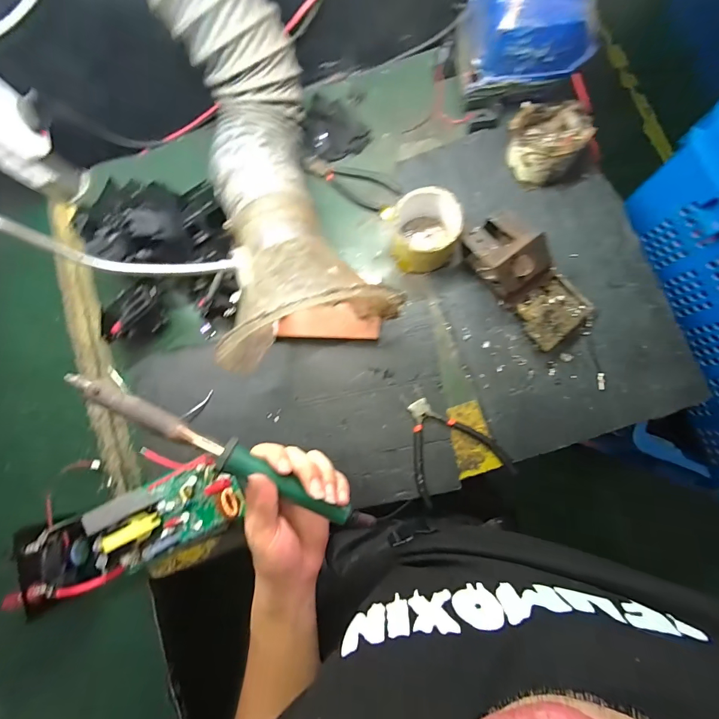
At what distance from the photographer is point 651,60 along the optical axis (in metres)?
1.238

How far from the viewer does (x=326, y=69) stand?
0.519 metres

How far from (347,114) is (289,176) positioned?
162 mm

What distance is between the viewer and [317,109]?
50.8 cm

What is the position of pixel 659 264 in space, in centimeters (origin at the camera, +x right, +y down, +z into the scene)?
(42.8, -13.6, 51.6)

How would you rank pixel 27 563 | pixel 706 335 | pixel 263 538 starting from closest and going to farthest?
1. pixel 263 538
2. pixel 27 563
3. pixel 706 335

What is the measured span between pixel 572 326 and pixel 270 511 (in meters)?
0.408

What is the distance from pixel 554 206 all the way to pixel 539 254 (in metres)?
0.128

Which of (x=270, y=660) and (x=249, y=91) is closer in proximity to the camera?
(x=270, y=660)

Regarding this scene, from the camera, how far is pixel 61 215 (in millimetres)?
554

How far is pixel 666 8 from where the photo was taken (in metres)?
1.173

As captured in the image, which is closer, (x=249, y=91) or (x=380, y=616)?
(x=380, y=616)

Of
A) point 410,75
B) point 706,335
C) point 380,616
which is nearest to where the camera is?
point 380,616

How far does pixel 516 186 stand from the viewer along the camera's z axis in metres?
0.503

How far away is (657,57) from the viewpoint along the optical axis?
4.004ft

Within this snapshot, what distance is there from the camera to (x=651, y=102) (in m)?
1.260

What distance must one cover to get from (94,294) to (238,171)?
1.030 ft

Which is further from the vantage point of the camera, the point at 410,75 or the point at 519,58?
the point at 410,75

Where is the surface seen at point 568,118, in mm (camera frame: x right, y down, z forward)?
(270, -311, 467)

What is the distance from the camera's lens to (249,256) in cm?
39.8

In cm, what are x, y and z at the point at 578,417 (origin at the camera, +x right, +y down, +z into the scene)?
(28.0, 7.5, 46.2)

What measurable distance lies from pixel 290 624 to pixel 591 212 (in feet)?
1.959

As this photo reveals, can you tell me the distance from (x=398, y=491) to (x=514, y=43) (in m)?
0.545
